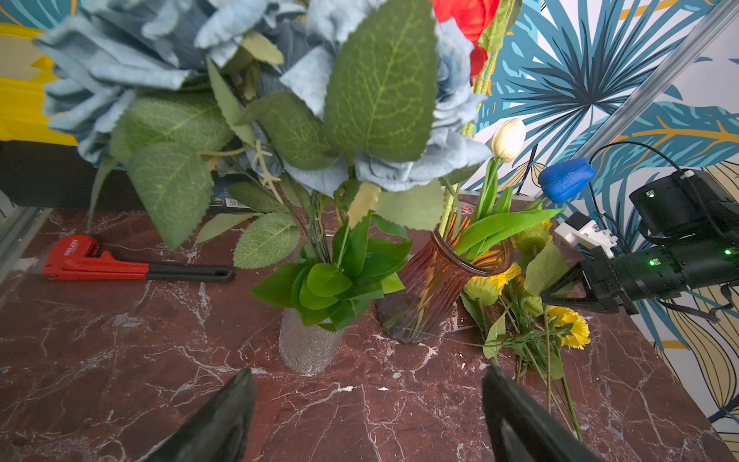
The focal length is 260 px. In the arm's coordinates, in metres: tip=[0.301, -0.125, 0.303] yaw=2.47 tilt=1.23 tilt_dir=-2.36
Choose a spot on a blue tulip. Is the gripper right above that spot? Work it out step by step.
Blue tulip: pixel (565, 178)
Going straight down, the gripper lands at: (289, 450)
Offset right in the picture ≈ 0.187 m
Offset up in the picture ≈ 0.168 m
Picture right, in the arm's axes = (cos(yaw), sin(yaw)) = (cos(2.47), sin(2.47)) = (-0.783, 0.622)
Picture up, in the arm's axes = (-sin(yaw), cos(yaw)) = (-0.622, -0.783)
Move = offset right × picture right + offset up × picture up = 0.187 × (-0.783, 0.622) + 0.168 × (-0.622, -0.783) = (-0.251, -0.015) m
Target = tip + move = (0.301, -0.125) + (-0.251, -0.015) = (0.050, -0.140) m
Distance to move = √((-0.251)² + (-0.015)²) = 0.251 m
Lined up (within 0.02 m)? 0.251 ≥ 0.02, so no
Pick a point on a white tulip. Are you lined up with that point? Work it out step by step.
White tulip: pixel (506, 143)
Going straight down, the gripper lands at: (289, 450)
Offset right in the picture ≈ 0.160 m
Offset up in the picture ≈ 0.232 m
Picture right, in the arm's axes = (cos(yaw), sin(yaw)) = (cos(2.47), sin(2.47)) = (-0.783, 0.622)
Picture up, in the arm's axes = (-sin(yaw), cos(yaw)) = (-0.622, -0.783)
Move = offset right × picture right + offset up × picture up = 0.160 × (-0.783, 0.622) + 0.232 × (-0.622, -0.783) = (-0.270, -0.082) m
Target = tip + move = (0.301, -0.125) + (-0.270, -0.082) = (0.031, -0.207) m
Distance to move = √((-0.270)² + (-0.082)²) = 0.282 m
Lined up (within 0.02 m)? 0.282 ≥ 0.02, so no
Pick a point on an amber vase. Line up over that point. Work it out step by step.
Amber vase: pixel (414, 310)
Going straight down, the gripper lands at: (289, 450)
Offset right in the picture ≈ 0.129 m
Offset up in the picture ≈ 0.136 m
Picture right, in the arm's axes = (cos(yaw), sin(yaw)) = (cos(2.47), sin(2.47)) = (-0.783, 0.622)
Picture up, in the arm's axes = (-sin(yaw), cos(yaw)) = (-0.622, -0.783)
Move = offset right × picture right + offset up × picture up = 0.129 × (-0.783, 0.622) + 0.136 × (-0.622, -0.783) = (-0.186, -0.026) m
Target = tip + move = (0.301, -0.125) + (-0.186, -0.026) = (0.115, -0.151) m
Distance to move = √((-0.186)² + (-0.026)²) = 0.188 m
Lined up already (within 0.02 m)? 0.188 ≥ 0.02, so no
